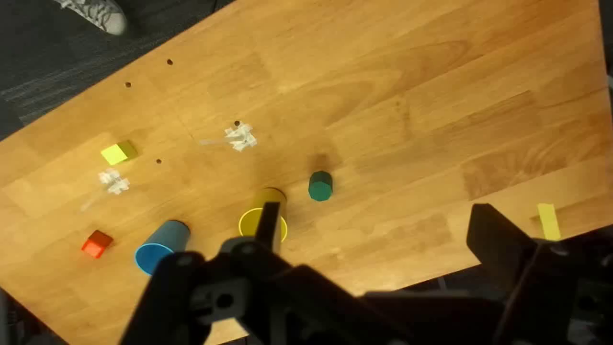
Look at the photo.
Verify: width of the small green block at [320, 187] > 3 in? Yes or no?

No

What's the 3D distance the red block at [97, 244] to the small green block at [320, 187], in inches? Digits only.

17.5

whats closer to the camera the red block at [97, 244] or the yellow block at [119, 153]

yellow block

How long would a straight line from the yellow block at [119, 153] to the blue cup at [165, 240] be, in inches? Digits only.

6.4

